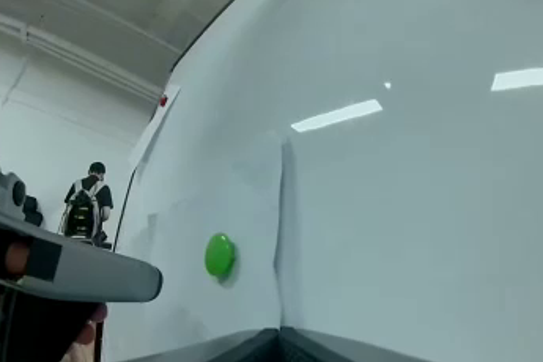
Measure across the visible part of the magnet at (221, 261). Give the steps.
Actual span ≈ 3.3 cm
Edges: (221, 233), (221, 282)
Span in the image = 282 - 233 = 49 px
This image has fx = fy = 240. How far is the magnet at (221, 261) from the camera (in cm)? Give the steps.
Depth = focal length × actual span / span in the image = 240 × 3.3 / 49 = 16.2 cm
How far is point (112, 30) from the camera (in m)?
2.200
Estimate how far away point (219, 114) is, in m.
0.236
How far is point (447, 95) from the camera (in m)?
0.082
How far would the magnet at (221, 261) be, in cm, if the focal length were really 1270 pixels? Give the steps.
Depth = focal length × actual span / span in the image = 1270 × 3.3 / 49 = 85.5 cm
